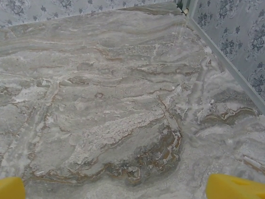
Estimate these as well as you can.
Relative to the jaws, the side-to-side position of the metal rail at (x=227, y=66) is 20.5 cm right.
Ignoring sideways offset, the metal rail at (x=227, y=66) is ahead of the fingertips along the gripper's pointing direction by 26.7 cm.
